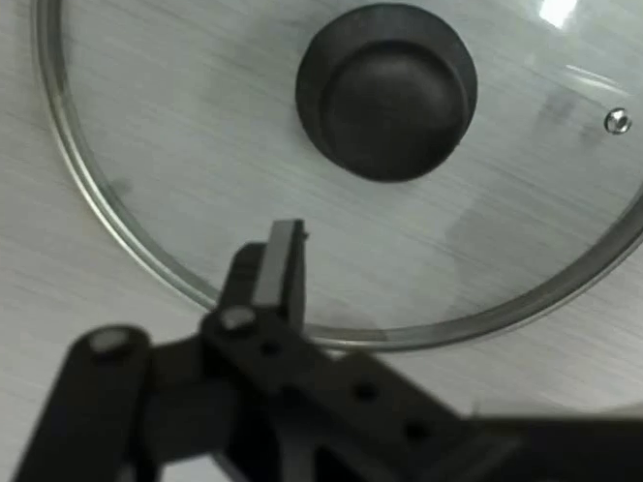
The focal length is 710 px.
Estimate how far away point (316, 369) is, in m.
0.097
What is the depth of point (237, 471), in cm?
11.3
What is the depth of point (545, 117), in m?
0.273
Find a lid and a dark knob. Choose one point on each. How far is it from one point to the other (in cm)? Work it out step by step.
Lid: at (384, 12), depth ≈ 22.5 cm
Dark knob: at (388, 75), depth ≈ 21.9 cm
Difference in the image plane ≈ 2.1 cm
Depth difference = 22.5 − 21.9 = 0.6 cm
Distance = √(difference in the image plane² + depth difference²) = √(2.1² + 0.6²) = 2.2 cm
